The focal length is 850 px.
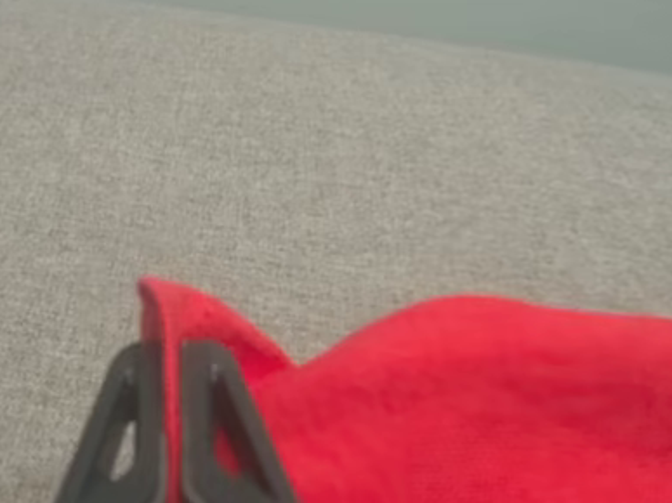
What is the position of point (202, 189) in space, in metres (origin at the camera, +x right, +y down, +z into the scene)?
(-0.035, -0.016, 0.217)

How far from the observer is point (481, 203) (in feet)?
0.776

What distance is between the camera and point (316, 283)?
19.8 cm

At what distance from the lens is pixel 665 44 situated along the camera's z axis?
0.605 m

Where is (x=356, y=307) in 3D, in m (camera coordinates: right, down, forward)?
(0.004, 0.013, 0.193)

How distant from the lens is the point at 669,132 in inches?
11.70

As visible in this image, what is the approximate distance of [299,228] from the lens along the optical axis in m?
0.212

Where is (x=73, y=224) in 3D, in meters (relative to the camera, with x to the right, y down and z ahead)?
(-0.063, -0.006, 0.198)

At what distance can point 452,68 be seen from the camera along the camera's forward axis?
0.309 meters

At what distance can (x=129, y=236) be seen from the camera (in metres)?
0.197

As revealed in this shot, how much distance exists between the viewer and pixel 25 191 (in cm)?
20.4

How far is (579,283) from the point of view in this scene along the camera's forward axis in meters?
0.215
